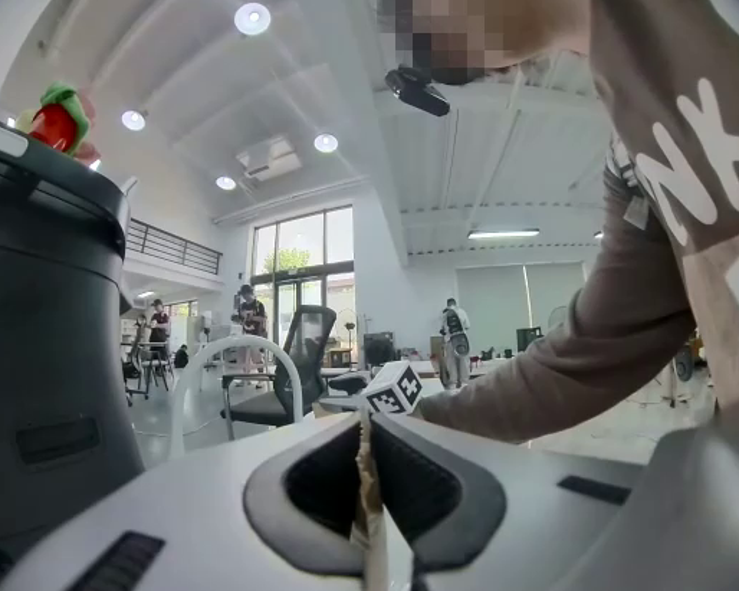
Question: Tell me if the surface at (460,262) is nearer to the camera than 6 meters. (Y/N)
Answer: Y

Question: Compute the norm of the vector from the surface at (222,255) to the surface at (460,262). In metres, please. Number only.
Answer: 7.23

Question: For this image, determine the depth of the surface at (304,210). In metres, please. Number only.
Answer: 5.99

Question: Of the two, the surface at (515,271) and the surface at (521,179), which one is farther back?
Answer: surface at (515,271)

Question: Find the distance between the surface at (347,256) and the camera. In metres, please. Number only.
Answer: 5.56

